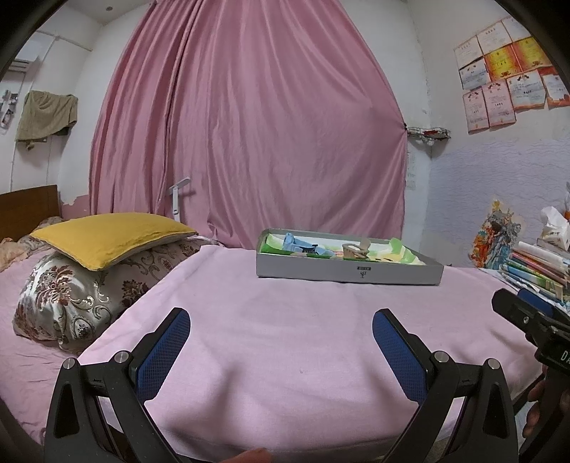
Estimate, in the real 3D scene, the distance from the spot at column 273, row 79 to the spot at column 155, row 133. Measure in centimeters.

87.3

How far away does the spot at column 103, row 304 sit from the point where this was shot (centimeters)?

37.8

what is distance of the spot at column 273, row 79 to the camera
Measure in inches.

43.8

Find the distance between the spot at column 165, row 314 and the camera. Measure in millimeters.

205

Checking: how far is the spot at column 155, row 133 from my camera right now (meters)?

1.180

